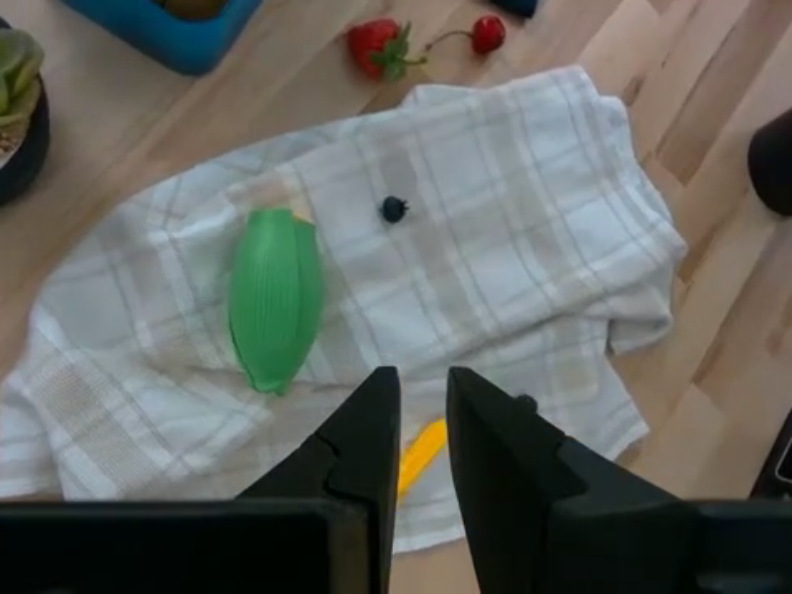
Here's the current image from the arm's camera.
For the fingertips to be even with the dark berry at x=393, y=208, the arm must advance 8.2 in.
Centering the claw on the dark berry at x=393, y=208 means moving it 0.2 in left and 0.0 in up.
